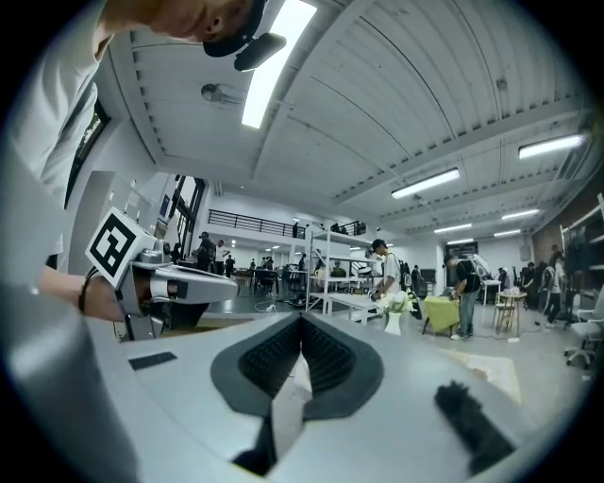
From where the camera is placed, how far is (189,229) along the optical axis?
4.52 metres

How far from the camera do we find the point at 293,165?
2.34 m

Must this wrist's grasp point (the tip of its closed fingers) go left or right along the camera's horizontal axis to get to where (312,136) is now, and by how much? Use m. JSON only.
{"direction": "right", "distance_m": 0.115}

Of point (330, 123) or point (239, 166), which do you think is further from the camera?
point (239, 166)

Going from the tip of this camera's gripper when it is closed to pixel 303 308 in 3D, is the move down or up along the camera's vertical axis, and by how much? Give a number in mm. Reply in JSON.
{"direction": "down", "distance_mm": 1347}

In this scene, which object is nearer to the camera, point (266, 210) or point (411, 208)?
point (411, 208)

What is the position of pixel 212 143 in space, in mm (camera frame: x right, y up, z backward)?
(-1452, 1556, -1728)

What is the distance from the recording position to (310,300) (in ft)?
9.51

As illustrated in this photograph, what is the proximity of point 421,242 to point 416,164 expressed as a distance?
406.4cm

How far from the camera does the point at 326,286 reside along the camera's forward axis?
7.599 feet

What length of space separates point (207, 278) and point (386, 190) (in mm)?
3486

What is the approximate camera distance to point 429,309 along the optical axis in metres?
1.93

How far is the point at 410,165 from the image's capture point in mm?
1796

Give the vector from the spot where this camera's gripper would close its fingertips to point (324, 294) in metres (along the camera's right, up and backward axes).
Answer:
(0.354, -0.901, -2.369)

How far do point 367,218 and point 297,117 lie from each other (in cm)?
338.8

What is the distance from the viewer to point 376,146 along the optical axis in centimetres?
173.9

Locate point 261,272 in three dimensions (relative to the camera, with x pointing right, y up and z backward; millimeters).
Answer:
(-1321, -909, -4175)

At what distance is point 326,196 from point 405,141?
2.08 metres

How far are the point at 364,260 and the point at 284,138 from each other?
111.91 inches

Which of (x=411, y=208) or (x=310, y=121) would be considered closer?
(x=310, y=121)

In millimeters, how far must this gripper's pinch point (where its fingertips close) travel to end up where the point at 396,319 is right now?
736

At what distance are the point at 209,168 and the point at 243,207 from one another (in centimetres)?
314.6

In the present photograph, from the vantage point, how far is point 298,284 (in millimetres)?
4533

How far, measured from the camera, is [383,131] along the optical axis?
1.46 m

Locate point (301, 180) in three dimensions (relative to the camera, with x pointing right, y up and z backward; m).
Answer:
(-0.074, 1.280, -2.782)

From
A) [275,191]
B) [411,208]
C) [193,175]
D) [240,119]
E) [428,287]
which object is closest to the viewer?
[240,119]

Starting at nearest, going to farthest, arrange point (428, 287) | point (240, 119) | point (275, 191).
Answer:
point (240, 119), point (275, 191), point (428, 287)
